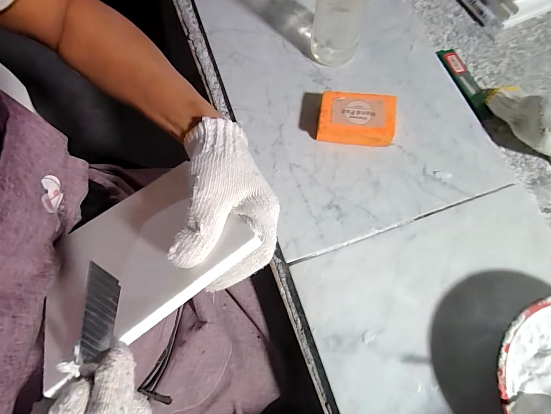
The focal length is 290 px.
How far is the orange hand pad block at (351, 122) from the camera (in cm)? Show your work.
Opposite edges: (318, 118), (396, 118)
Real size ≈ 10.0 cm
Size in pixels = 396 - 318 = 78 px
Distance from the camera = focal length · real size / size in pixels = 290 · 10.0 / 78 = 37.2 cm
